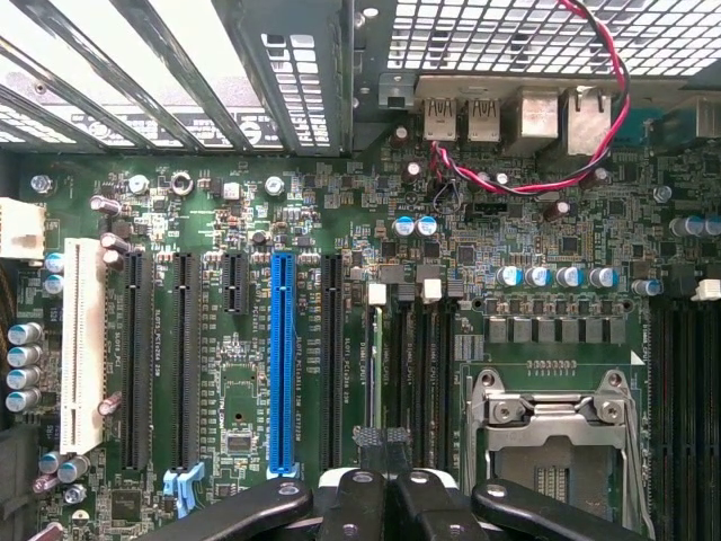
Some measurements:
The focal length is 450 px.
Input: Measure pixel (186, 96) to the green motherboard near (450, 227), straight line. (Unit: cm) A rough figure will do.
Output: Best guess: 11 cm.
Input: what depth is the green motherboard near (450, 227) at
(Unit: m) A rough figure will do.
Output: Close to 0.19 m.
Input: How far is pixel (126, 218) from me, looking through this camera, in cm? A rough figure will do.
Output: It's roughly 19 cm from the lens.
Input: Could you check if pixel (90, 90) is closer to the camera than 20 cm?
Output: yes
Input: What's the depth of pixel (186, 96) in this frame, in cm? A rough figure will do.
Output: That's 14 cm.
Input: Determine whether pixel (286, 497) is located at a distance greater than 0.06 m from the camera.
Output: yes
